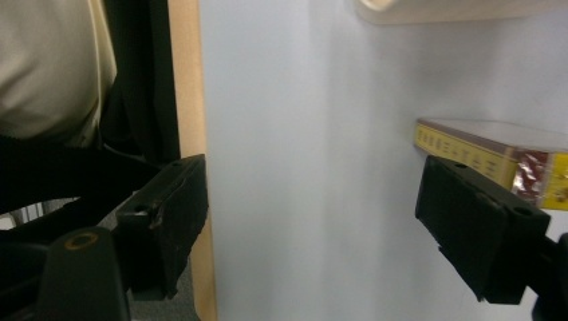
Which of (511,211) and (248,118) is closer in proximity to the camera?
(511,211)

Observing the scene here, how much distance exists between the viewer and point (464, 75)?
8.43 inches

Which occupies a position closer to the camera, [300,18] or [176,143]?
[300,18]

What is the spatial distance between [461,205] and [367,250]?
0.618 ft

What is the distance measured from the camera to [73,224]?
32.8cm

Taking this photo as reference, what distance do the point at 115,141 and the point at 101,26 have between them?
0.13 meters

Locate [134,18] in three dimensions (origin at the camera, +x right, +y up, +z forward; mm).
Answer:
(-137, 131, 266)

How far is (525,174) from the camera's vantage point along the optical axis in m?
0.11

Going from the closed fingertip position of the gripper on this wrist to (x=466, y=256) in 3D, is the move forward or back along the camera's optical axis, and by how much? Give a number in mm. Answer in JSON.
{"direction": "back", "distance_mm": 35}

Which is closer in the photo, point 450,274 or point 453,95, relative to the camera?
point 453,95

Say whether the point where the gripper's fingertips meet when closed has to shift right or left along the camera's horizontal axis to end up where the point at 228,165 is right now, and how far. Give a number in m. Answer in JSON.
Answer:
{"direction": "left", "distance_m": 0.057}

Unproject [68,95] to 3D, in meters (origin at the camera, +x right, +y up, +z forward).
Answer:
(-0.208, 0.063, 0.281)

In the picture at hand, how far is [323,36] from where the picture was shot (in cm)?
22.1

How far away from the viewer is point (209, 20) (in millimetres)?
228

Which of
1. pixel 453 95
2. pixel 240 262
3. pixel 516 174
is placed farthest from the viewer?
pixel 240 262

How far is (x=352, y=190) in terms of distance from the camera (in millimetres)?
244

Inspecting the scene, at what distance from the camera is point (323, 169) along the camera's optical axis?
24.3 centimetres

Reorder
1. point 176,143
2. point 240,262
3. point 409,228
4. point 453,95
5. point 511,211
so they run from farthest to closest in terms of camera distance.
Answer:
1. point 176,143
2. point 240,262
3. point 409,228
4. point 453,95
5. point 511,211

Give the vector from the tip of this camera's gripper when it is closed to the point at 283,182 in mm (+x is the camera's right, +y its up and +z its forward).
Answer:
(-9, -13, 138)

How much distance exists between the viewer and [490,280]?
2.73 inches

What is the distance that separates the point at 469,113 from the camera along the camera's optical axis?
219 millimetres

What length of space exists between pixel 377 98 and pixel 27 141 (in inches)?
13.33

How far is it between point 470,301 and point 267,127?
23.2cm

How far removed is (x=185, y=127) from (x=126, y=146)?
0.15 metres

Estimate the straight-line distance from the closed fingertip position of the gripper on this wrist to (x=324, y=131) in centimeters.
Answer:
13.0

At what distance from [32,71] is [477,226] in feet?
1.08

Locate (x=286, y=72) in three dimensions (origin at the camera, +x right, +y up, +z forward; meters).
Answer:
(0.002, 0.069, 0.230)
